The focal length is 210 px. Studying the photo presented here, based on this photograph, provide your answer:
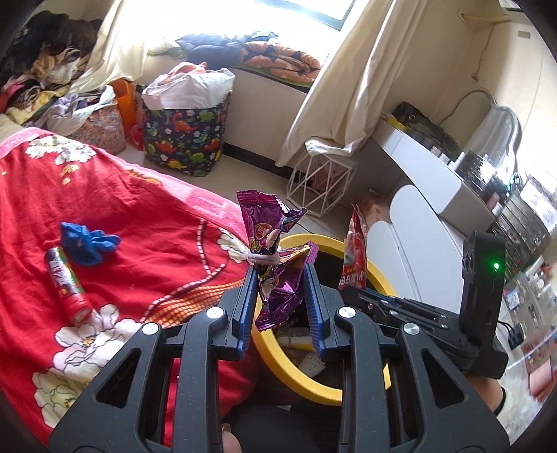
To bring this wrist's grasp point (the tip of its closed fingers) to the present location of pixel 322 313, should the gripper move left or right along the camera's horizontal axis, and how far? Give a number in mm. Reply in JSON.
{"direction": "right", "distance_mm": 18}

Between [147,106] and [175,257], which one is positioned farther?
[147,106]

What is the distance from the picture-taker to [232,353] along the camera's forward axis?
6.6 centimetres

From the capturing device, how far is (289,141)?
1.235m

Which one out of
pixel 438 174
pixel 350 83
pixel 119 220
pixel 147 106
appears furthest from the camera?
pixel 350 83

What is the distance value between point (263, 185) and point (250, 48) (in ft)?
3.177

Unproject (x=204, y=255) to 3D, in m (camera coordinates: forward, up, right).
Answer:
(0.275, -0.045, -0.100)

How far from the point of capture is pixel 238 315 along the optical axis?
0.263 ft

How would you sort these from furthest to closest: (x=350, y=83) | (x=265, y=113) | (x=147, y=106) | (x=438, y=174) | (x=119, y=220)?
(x=265, y=113)
(x=350, y=83)
(x=147, y=106)
(x=438, y=174)
(x=119, y=220)

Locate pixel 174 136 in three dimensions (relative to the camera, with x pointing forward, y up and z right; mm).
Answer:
(993, 457, -558)

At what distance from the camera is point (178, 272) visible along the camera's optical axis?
240 mm

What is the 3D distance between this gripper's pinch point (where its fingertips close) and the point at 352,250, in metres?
0.105

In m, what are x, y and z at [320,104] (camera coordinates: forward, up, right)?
(1.102, 0.684, 0.244)

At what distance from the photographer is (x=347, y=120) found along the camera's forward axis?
3.598 feet

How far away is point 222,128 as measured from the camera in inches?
46.75

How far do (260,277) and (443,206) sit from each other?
2.183ft

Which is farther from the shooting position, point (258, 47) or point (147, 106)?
point (258, 47)

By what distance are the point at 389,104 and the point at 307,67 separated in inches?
23.46

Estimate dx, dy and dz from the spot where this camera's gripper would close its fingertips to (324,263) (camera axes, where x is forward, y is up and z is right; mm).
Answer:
(247, -41, 85)

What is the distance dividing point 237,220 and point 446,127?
1532 mm

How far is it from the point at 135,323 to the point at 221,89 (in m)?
1.142

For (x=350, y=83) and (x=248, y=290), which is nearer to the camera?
(x=248, y=290)

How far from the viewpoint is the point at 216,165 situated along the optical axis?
1.391m

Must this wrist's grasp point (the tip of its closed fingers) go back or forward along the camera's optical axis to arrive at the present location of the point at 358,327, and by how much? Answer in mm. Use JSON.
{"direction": "back", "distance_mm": 62}

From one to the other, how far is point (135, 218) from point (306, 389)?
0.307 m

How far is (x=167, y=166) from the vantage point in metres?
1.129

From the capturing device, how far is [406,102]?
43.18 inches
